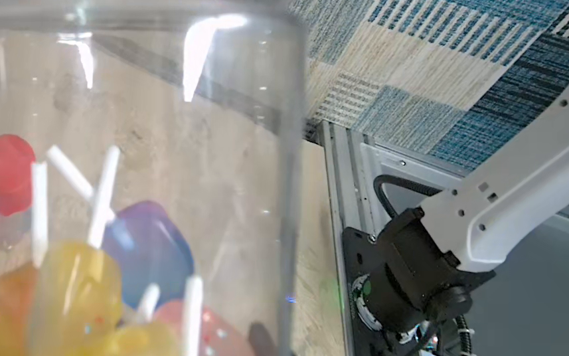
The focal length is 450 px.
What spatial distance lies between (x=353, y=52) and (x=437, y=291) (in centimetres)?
35.0

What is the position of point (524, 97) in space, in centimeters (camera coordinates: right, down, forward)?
(32.2, -11.7, 78.7)

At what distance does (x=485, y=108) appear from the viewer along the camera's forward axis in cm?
80.1

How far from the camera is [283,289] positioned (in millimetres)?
78

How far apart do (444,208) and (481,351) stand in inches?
8.97

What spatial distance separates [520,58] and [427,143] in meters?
0.172

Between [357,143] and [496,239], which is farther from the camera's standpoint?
[357,143]

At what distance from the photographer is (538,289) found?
76.8 cm

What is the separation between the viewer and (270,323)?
7.4 cm

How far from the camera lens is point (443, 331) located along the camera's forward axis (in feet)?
2.091

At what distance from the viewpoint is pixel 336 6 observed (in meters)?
0.677

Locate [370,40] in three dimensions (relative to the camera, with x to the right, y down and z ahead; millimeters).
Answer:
(118, -192, 717)

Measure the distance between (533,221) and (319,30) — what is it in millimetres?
357

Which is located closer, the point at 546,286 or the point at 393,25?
the point at 393,25

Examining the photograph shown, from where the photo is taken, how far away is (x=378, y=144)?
841mm

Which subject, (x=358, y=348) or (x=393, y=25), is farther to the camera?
(x=393, y=25)

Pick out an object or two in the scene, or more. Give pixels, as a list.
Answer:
- clear jar [132, 123]

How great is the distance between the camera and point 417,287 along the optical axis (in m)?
0.519
